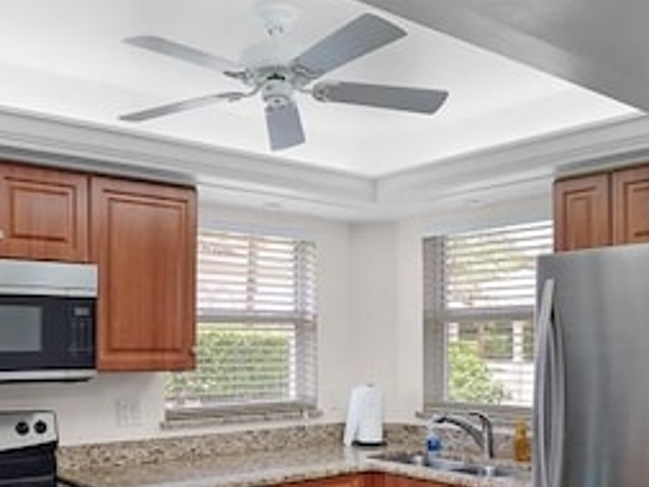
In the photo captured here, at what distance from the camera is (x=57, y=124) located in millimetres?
2842

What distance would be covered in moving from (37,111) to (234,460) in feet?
5.80

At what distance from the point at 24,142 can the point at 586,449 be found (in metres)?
2.15

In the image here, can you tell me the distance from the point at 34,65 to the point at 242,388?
1.90 metres

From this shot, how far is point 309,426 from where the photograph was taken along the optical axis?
4.21 metres

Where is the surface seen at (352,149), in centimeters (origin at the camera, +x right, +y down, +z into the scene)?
(12, -45, 408)

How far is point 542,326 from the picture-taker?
273 centimetres

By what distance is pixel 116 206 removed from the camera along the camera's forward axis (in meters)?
3.23

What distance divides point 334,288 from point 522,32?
8.95 feet

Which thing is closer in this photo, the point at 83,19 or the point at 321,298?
the point at 83,19

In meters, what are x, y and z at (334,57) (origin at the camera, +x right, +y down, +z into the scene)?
(0.02, -0.47, 2.15)

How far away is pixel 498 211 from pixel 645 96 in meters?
1.71

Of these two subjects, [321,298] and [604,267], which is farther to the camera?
[321,298]

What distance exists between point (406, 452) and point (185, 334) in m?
1.38

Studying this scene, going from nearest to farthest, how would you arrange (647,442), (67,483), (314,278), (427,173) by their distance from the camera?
(647,442) → (67,483) → (427,173) → (314,278)

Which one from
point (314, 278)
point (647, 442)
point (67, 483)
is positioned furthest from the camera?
point (314, 278)

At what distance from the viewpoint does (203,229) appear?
396 cm

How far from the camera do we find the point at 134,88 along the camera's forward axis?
3249 millimetres

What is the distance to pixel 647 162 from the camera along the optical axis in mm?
3150

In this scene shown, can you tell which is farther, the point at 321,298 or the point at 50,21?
the point at 321,298

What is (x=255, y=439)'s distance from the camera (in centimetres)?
393

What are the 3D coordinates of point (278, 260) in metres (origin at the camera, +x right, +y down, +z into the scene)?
(-0.26, 0.10, 4.30)

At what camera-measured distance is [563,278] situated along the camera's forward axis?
2.68m
